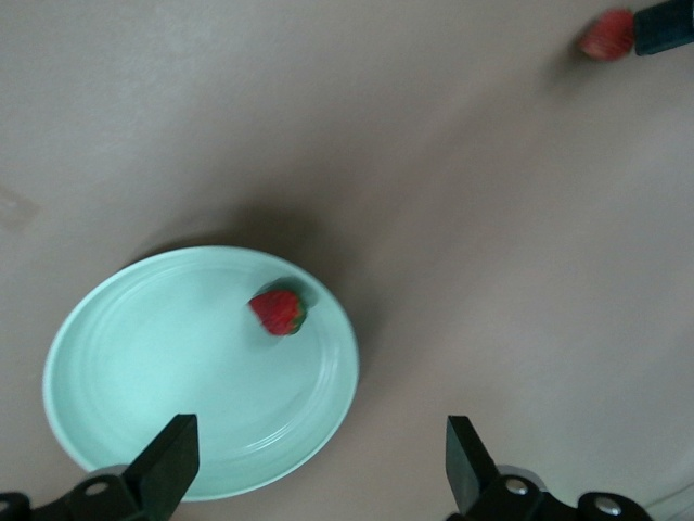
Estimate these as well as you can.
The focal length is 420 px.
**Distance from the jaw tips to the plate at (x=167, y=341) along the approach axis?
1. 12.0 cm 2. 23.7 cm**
1

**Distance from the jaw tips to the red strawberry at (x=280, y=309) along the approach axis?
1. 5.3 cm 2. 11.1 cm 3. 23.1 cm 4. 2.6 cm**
2

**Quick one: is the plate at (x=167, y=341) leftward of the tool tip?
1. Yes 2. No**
1

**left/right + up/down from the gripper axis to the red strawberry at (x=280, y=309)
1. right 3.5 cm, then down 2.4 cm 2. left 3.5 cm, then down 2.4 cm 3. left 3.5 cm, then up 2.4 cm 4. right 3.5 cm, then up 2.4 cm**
3

